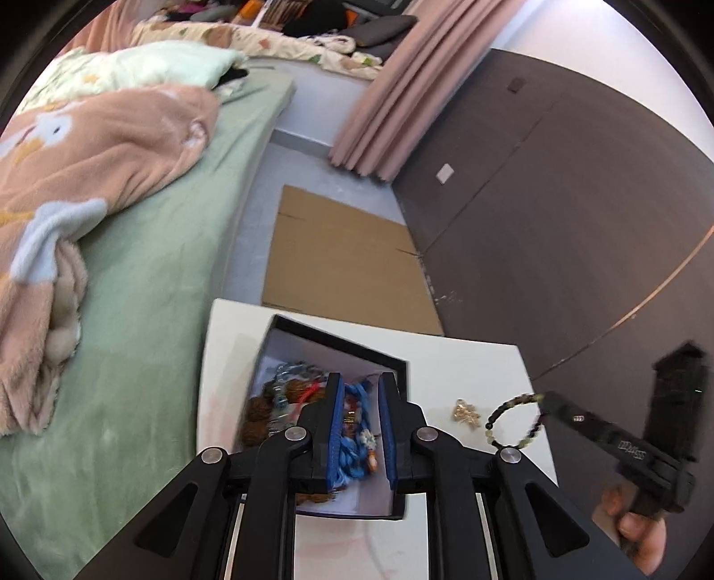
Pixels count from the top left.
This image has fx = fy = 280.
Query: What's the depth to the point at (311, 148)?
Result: Its depth is about 140.6 centimetres.
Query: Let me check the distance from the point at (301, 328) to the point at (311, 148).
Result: Close to 158.5 centimetres.
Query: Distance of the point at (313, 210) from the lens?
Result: Its depth is about 112.5 centimetres.
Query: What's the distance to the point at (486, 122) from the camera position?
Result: That's 94.5 centimetres.
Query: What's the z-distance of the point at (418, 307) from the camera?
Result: The depth is 107.3 centimetres.
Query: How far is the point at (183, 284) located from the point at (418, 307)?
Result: Close to 94.9 centimetres.
